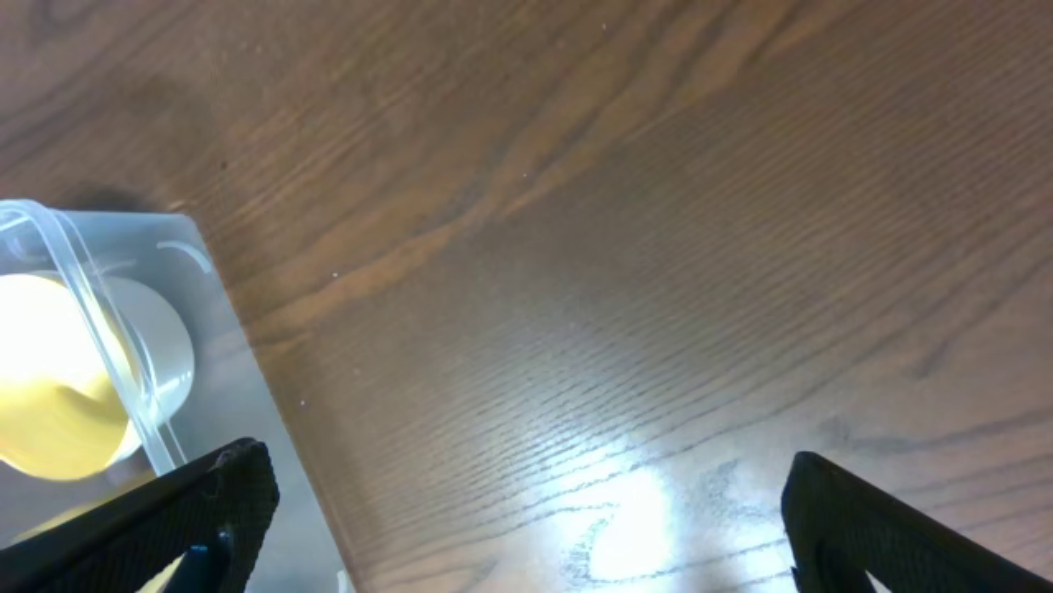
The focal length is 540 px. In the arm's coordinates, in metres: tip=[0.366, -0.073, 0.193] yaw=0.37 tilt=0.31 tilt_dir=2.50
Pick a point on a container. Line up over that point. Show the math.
Container: at (129, 261)
Where the gripper would land: (586, 298)
Error right in the image ≈ -0.230 m
Error up in the image ≈ 0.022 m
Image right, in the arm's axes = (cos(yaw), sin(yaw)) = (cos(0.37), sin(0.37)) = (0.932, 0.362)
Image up, in the arm's axes = (-sin(yaw), cos(yaw)) = (-0.362, 0.932)
Move = error right × image right + error up × image up = -0.230 × (0.932, 0.362) + 0.022 × (-0.362, 0.932) = (-0.222, -0.063) m
Goal = tip + move = (0.366, -0.073) + (-0.222, -0.063) = (0.144, -0.136) m
Distance to move = √((-0.222)² + (-0.063)²) = 0.231 m
Lined up before moving (within 0.02 m)? 0.231 ≥ 0.02, so no
